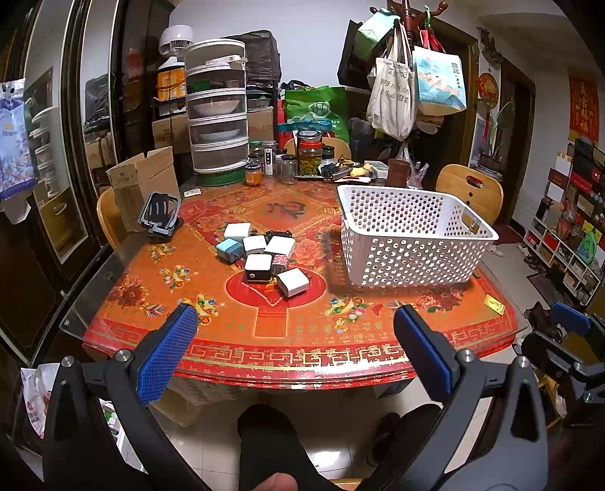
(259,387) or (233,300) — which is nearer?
(259,387)

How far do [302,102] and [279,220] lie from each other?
39.93 inches

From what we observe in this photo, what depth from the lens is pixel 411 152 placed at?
3.611 ft

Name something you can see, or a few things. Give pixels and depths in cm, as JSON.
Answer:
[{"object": "black phone stand", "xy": [161, 217], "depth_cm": 53.7}, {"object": "red patterned table", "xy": [295, 340], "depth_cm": 32.9}, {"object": "stacked food cover", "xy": [217, 113], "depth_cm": 73.0}, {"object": "white perforated basket", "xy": [412, 242], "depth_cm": 33.6}]

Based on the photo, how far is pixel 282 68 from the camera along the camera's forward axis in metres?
1.297

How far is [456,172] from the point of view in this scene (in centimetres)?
102.6

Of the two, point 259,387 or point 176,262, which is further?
point 176,262

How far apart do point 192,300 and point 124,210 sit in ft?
1.310

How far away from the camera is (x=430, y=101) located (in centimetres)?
79.0

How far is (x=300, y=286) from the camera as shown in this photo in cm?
39.4

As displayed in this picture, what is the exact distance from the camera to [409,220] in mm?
528

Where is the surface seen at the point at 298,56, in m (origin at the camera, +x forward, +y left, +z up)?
(1.256, 0.017, 1.349)

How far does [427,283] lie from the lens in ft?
1.316

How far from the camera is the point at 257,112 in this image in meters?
1.123

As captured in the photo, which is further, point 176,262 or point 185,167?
point 185,167

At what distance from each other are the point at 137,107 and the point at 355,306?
152.8cm

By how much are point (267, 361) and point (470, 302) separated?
398 millimetres

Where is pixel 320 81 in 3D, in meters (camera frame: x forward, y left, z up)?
(1.388, -0.137, 1.187)
